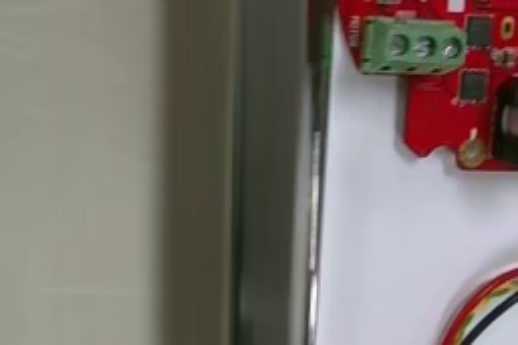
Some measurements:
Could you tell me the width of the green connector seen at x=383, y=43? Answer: Just about 1.0 cm.
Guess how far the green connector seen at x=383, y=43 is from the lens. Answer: Close to 15.2 cm.
